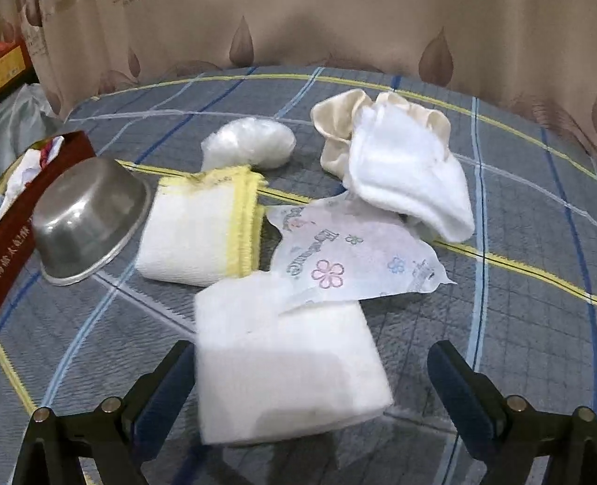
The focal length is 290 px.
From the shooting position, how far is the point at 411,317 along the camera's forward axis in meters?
0.134

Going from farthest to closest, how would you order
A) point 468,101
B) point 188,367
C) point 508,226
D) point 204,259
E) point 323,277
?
point 468,101 > point 508,226 > point 204,259 > point 323,277 > point 188,367

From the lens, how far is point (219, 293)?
11.8cm

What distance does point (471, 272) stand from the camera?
0.147m

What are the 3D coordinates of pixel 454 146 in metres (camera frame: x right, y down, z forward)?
(0.145, -0.093, 0.232)

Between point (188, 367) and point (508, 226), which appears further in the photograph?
point (508, 226)

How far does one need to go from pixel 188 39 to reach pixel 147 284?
1.458ft

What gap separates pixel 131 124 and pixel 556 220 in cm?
48.9

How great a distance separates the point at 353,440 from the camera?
97 millimetres

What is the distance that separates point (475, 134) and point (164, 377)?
0.329 meters

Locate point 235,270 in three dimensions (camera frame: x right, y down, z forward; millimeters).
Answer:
(-31, 13, 138)

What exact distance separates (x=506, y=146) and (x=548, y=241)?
5.16 inches

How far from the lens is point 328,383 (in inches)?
3.61

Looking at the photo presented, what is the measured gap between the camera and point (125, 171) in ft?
0.665

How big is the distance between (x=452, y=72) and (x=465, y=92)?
3.2 cm

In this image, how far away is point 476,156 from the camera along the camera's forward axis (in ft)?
0.732

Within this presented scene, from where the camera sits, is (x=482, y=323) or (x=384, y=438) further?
(x=482, y=323)

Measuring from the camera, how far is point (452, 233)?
0.141 meters

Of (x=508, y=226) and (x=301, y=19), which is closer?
(x=508, y=226)

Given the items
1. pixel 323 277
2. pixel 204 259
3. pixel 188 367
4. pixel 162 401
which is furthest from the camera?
pixel 204 259

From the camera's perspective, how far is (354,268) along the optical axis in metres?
0.119

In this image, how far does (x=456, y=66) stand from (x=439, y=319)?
0.324 meters

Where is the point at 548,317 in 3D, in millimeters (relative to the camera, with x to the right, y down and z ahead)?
(151, 43, 121)
